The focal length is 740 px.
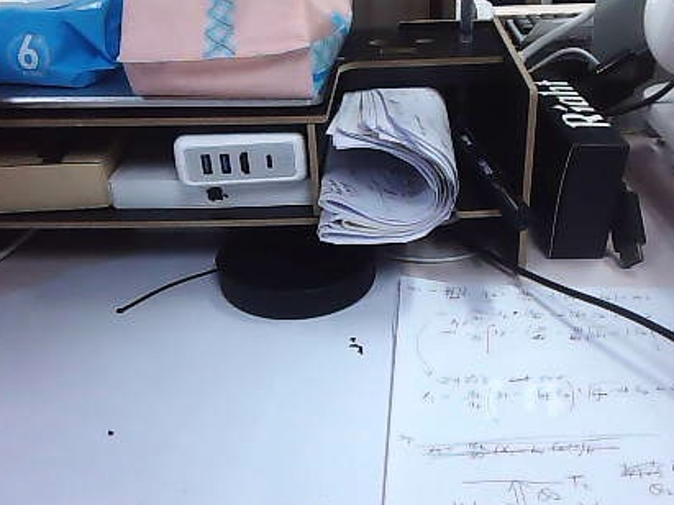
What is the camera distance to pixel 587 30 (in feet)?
2.13

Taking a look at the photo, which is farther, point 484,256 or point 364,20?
point 364,20

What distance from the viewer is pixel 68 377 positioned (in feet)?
1.33

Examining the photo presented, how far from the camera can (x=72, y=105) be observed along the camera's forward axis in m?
0.43

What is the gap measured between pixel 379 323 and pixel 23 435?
0.621 feet

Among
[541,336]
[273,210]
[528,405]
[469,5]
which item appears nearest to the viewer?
[528,405]

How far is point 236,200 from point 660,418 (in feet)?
0.88

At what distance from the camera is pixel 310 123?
1.414 feet

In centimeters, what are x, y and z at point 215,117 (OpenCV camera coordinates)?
(-6.9, -7.7, 42.7)

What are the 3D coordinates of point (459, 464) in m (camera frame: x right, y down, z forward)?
(0.054, 0.094, 0.330)

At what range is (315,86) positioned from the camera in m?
0.42

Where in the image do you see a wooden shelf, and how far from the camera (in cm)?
[225, 118], 42.7 cm

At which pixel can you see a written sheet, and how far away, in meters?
(601, 448), 0.333 meters

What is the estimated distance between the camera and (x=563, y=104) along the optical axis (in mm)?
507

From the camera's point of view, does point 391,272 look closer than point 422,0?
Yes

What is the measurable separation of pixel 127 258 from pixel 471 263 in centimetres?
23.4

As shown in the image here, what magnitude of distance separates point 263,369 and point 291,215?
0.10 m

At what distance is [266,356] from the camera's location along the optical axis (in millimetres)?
410

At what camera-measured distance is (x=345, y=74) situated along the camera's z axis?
50.1 cm
